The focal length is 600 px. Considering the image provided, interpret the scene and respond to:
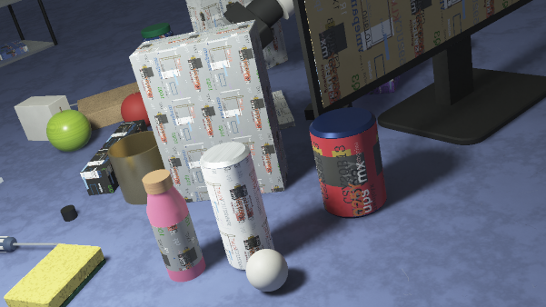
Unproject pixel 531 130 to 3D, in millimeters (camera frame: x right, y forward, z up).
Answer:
(330, 799, 29)

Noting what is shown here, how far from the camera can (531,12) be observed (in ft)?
3.994

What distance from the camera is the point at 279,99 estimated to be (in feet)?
3.478

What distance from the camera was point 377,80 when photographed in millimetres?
763

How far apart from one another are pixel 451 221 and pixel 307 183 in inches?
7.90

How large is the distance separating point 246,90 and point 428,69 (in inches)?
17.91

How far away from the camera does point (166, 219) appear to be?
0.615 metres

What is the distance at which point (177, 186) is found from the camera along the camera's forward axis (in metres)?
0.800

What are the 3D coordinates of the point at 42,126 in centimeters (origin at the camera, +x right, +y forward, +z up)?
(-44.7, 113.8, 5.3)

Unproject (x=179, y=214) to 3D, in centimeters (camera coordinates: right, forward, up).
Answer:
(-9.8, 62.1, -6.4)

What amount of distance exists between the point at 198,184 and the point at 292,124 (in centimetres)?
23.1

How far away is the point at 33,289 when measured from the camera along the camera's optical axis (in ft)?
2.137

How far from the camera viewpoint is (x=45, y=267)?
0.687 metres

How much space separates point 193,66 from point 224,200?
0.643 ft

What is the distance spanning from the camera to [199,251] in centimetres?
65.4

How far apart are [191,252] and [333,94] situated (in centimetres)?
24.9

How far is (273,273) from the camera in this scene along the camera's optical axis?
585 mm
